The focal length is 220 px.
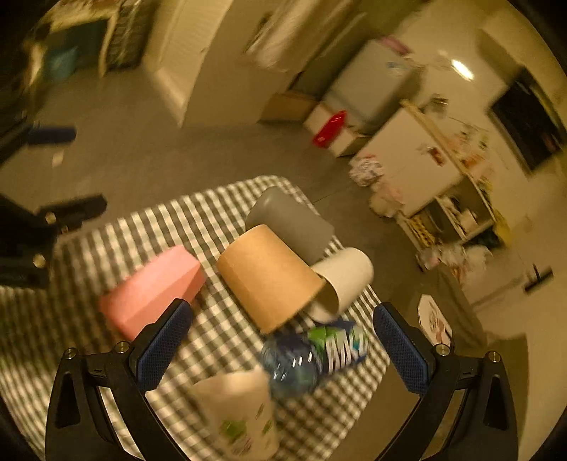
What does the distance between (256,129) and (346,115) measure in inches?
29.13

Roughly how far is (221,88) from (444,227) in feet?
6.782

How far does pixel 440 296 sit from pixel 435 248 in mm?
996

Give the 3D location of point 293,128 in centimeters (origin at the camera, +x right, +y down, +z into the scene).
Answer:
(8.3, -91.3, 167.2)

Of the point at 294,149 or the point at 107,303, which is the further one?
the point at 294,149

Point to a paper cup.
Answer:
[237,415]

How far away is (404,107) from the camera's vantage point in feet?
4.299

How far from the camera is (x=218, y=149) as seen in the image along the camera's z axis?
110.3 cm

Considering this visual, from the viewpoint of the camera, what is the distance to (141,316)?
5.09 inches

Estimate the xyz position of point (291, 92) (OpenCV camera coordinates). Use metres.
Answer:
(0.057, -1.112, 1.400)

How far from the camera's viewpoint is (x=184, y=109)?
0.967 meters

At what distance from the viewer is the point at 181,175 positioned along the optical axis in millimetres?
903

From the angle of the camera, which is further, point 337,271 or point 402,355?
point 337,271

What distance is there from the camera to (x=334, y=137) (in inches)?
67.20

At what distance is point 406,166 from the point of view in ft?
4.952

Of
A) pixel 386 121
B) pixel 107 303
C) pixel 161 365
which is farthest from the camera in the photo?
pixel 386 121

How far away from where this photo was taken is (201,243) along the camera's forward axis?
253 mm

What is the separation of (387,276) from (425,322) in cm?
58.3

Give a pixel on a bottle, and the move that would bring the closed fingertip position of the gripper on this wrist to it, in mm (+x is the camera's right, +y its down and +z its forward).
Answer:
(312, 354), offset (25, 71, 51)
